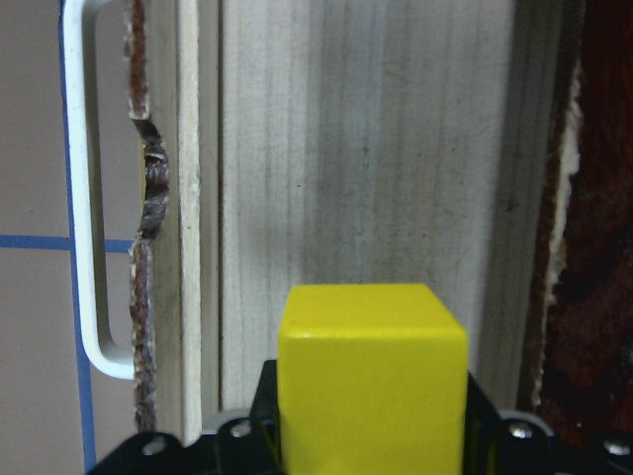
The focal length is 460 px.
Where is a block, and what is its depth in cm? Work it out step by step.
Pixel: (372, 371)
Edges: (278, 379), (466, 379)
Size in pixels = 466 − 278 = 188 px
Actual size ≈ 4.9 cm
Depth = focal length × actual size ÷ size in pixels = 460 × 4.9 ÷ 188 = 12.0 cm
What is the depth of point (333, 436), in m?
0.119
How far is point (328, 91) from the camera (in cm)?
21.6
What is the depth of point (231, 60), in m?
0.212
